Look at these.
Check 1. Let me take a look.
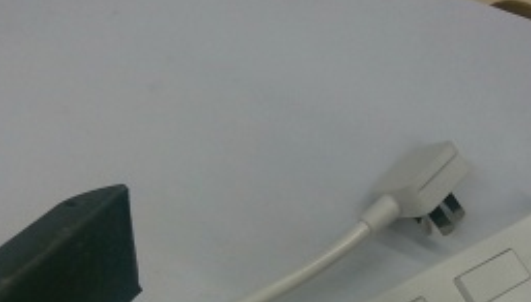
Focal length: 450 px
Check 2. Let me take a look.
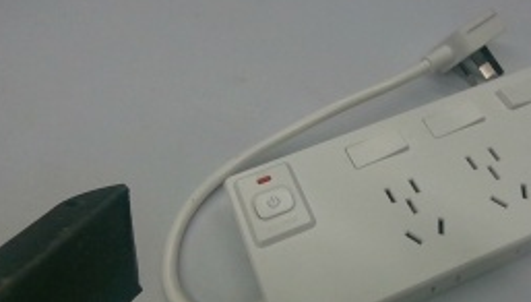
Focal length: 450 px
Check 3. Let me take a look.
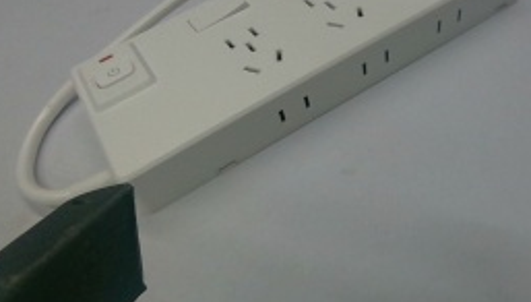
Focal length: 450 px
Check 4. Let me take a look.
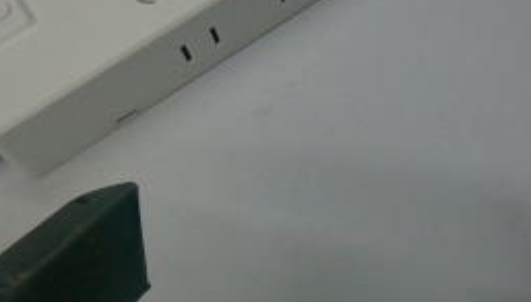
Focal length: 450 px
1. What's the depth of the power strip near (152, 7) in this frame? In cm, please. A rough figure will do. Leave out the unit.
17
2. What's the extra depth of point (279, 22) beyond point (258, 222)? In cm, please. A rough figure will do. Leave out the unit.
5
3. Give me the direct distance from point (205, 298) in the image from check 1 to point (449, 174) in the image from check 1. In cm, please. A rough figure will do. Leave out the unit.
12
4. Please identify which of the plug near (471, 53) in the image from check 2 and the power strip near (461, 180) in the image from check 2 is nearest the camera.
power strip
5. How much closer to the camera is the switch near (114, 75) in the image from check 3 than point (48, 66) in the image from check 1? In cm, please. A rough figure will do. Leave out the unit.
6
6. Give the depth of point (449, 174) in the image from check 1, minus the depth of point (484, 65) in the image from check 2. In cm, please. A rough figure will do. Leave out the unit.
-7
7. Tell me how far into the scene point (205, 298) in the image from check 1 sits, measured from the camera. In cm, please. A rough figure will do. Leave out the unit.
20
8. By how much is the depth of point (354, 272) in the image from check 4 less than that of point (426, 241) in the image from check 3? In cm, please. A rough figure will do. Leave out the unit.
4
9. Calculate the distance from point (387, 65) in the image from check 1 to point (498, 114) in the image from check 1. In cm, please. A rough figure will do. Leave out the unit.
7
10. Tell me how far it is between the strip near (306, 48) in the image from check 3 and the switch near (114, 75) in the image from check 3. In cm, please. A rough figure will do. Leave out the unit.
9
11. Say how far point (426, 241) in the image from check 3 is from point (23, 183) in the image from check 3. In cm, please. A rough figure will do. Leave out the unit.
17
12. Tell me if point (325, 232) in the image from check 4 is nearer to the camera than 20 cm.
Yes.
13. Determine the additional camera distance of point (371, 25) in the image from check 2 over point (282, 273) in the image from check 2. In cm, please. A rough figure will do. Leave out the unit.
12
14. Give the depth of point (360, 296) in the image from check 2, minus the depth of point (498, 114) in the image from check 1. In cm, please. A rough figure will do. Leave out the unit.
-5
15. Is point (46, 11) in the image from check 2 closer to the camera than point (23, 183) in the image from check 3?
No.
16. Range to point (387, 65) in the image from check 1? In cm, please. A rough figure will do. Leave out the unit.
25
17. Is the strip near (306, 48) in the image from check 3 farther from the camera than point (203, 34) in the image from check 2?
No.
